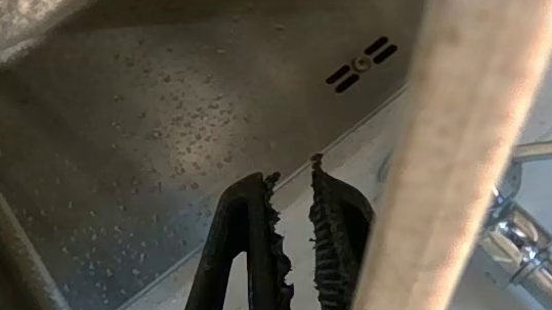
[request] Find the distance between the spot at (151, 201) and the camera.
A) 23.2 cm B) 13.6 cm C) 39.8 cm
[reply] C
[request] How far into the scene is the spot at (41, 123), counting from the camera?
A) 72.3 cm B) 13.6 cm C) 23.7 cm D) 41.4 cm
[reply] D
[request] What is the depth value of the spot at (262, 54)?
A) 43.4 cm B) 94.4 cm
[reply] A
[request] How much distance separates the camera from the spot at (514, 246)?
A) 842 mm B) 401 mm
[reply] B
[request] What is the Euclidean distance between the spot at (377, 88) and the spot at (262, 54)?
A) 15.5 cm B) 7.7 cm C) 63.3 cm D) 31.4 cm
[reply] B
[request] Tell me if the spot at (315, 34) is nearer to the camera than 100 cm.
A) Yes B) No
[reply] A
